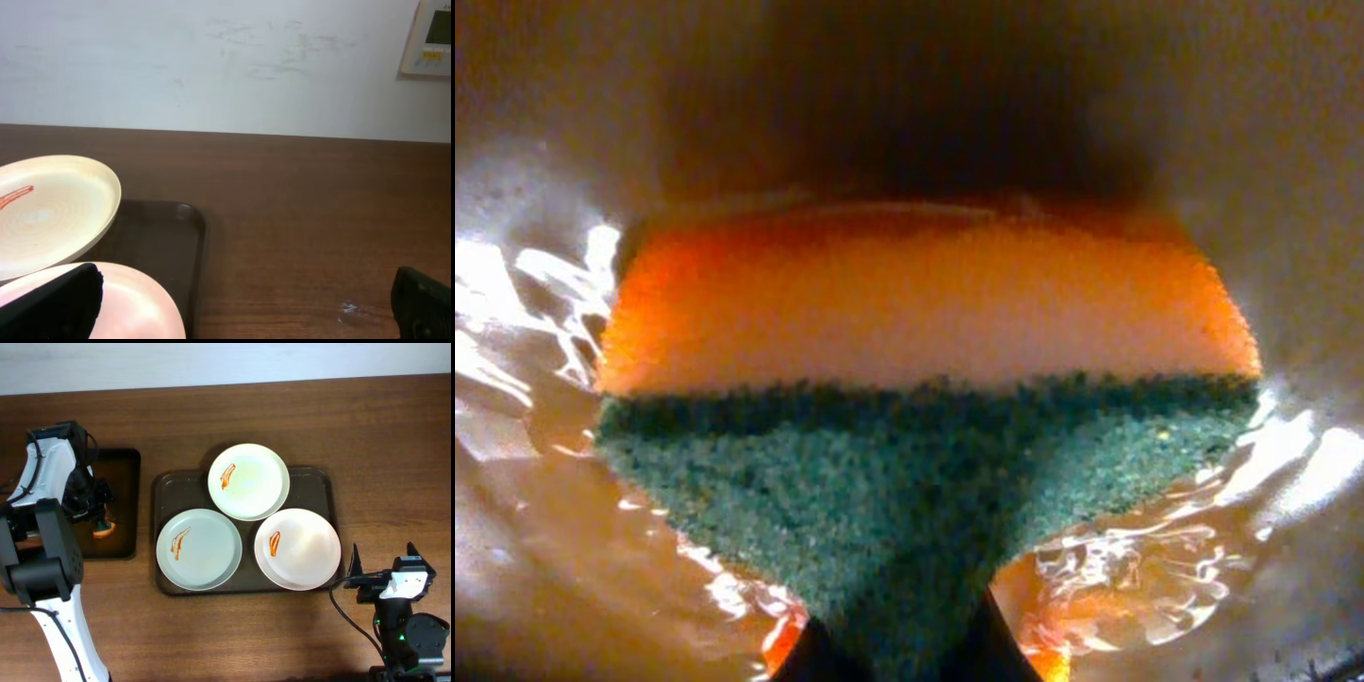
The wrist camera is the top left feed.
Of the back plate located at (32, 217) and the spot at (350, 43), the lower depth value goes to the back plate located at (32, 217).
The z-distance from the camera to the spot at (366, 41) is 533 mm.
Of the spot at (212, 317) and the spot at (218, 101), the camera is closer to the spot at (212, 317).
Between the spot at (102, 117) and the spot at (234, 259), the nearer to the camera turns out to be the spot at (234, 259).
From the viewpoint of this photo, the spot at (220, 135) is 619 mm away.
